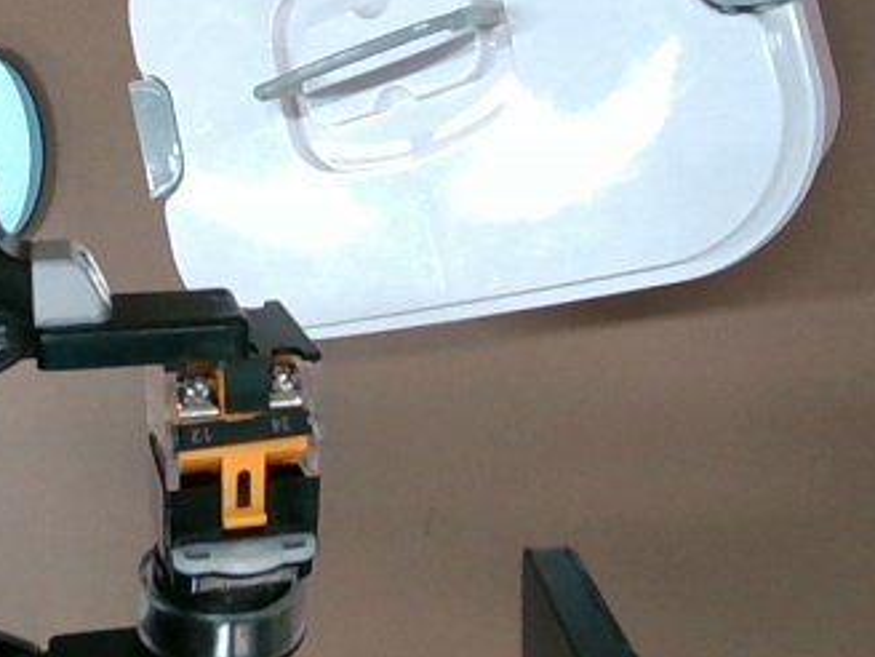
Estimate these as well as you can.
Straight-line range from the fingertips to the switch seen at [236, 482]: 2.6 centimeters.
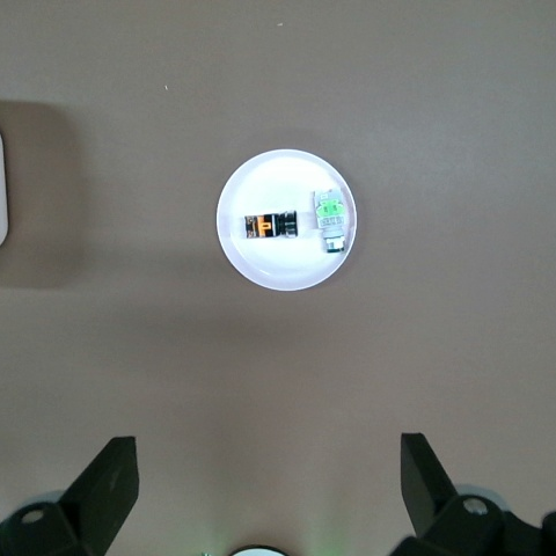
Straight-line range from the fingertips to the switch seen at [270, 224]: 43.0 centimeters.
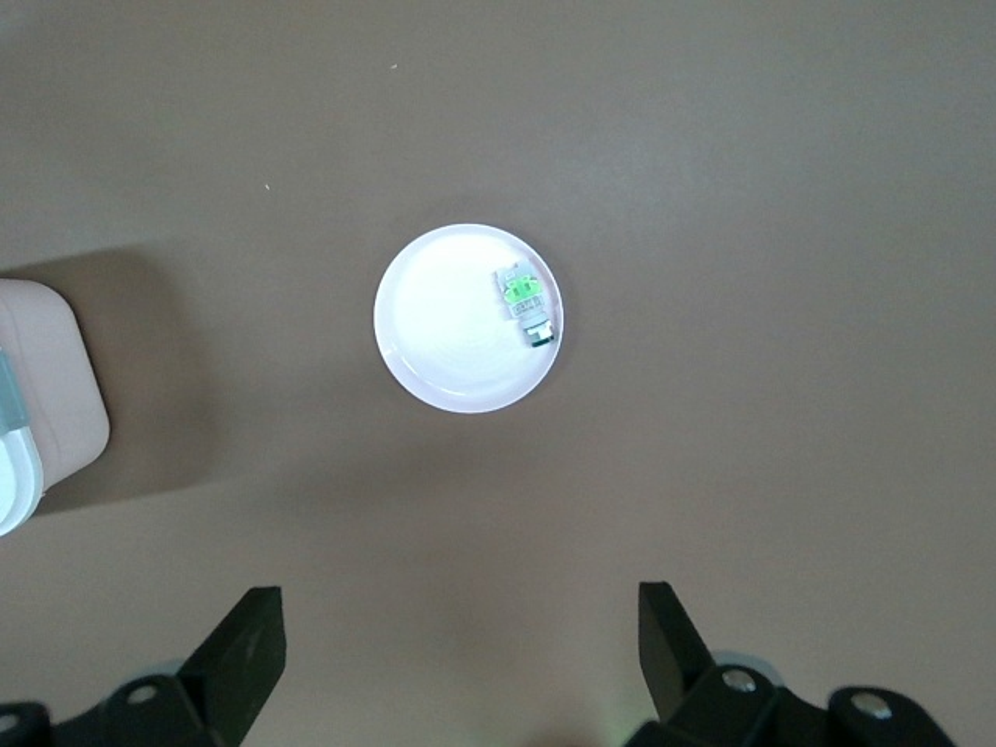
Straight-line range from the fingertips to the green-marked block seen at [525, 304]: 42.5 centimeters.
